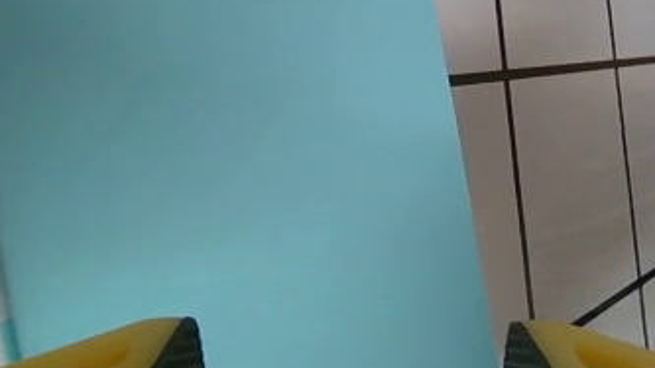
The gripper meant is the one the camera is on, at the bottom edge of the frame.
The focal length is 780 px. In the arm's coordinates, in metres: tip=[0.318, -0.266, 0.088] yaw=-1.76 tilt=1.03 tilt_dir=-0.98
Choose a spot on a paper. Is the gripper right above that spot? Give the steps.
Paper: pixel (209, 87)
Spot straight below the gripper: (34, 307)
Error right in the picture ≈ 0.032 m
Error up in the picture ≈ 0.044 m
Picture right, in the arm's axes = (cos(yaw), sin(yaw)) = (cos(-1.76), sin(-1.76)) = (-0.188, -0.982)
Picture up, in the arm's axes = (-sin(yaw), cos(yaw)) = (0.982, -0.188)
Move = error right × picture right + error up × picture up = 0.032 × (-0.188, -0.982) + 0.044 × (0.982, -0.188) = (0.037, -0.040) m
Target = tip + move = (0.318, -0.266) + (0.037, -0.040) = (0.355, -0.306) m
Distance to move = √(0.037² + (-0.040)²) = 0.054 m
Lined up (within 0.02 m)? 0.054 ≥ 0.02, so no
